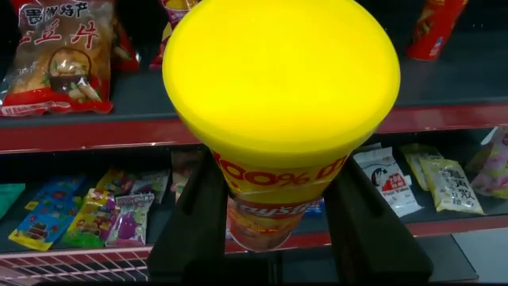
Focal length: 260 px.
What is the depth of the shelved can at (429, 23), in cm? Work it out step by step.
True span ≈ 6.8 cm
Endpoints: (419, 18), (450, 34)
Span in the image = √((450 - 419)² + (34 - 18)²) = 35 px
Distance from the camera = focal length × true span / span in the image = 260 × 6.8 / 35 = 50.5 cm
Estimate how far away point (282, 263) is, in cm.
103.7
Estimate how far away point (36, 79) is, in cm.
40.3
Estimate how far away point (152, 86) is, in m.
0.462
